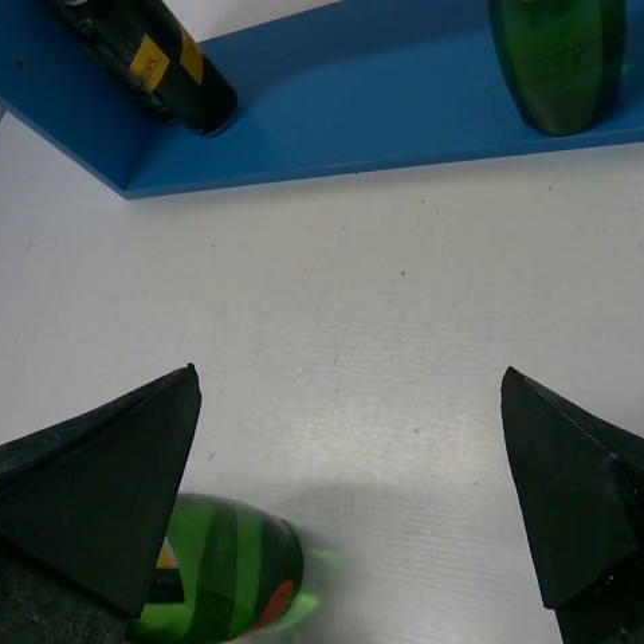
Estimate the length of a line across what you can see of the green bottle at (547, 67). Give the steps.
True size ≈ 6.5 cm
Edges: (502, 67), (621, 67)
Apparent size = 621 - 502 = 119 px
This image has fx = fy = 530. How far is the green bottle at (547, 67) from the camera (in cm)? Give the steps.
Depth = focal length · true size / apparent size = 530 · 6.5 / 119 = 28.9 cm
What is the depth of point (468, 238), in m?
0.338
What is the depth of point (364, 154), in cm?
39.9
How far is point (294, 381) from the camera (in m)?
0.351
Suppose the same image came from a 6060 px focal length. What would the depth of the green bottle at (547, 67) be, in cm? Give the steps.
Depth = focal length · true size / apparent size = 6060 · 6.5 / 119 = 331.0 cm
